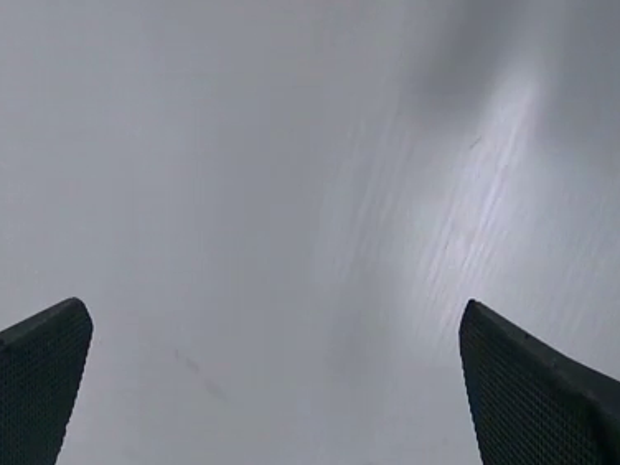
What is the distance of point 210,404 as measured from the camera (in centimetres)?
41.2

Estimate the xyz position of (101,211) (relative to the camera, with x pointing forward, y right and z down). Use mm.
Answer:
(397, -129, -13)

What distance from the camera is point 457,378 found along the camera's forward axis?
332 millimetres

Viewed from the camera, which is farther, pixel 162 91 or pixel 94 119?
pixel 94 119

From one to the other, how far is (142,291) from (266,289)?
0.090m

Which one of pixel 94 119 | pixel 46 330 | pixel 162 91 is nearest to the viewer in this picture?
pixel 46 330

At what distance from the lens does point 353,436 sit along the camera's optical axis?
37.2cm

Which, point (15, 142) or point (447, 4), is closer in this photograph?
point (447, 4)

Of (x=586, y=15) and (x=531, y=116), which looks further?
(x=531, y=116)

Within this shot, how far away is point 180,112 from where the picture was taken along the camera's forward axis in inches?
13.74

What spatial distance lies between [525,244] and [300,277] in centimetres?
11.8

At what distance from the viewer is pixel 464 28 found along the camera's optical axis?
27.5 centimetres

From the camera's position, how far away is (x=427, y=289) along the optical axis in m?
0.323

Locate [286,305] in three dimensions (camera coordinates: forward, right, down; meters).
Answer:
(0.362, -0.013, 0.041)

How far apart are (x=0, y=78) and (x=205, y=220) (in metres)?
0.162

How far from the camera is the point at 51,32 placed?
368 millimetres

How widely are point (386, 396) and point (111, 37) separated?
9.73 inches

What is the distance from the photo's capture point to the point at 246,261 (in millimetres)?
363

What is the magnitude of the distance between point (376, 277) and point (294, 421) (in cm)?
11.4

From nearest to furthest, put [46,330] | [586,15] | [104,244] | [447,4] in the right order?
1. [46,330]
2. [586,15]
3. [447,4]
4. [104,244]

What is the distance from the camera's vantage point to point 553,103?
10.66 inches

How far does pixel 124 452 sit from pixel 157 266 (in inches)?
6.38

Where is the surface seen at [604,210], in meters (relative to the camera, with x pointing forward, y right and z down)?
(0.276, 0.125, -0.009)
